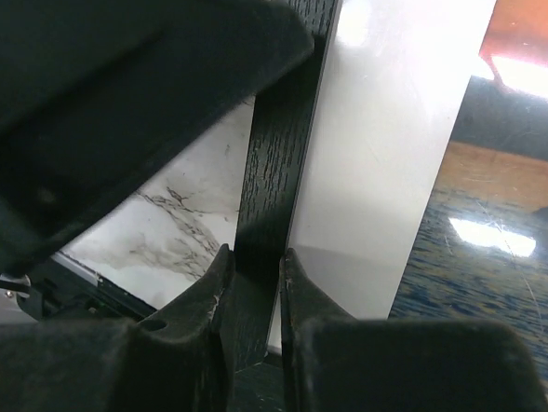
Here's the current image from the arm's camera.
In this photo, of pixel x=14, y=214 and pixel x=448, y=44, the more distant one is pixel x=448, y=44.
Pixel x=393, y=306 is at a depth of 195 mm.
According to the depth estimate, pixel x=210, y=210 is 241 mm from the camera.
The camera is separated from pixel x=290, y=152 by 136 mm.
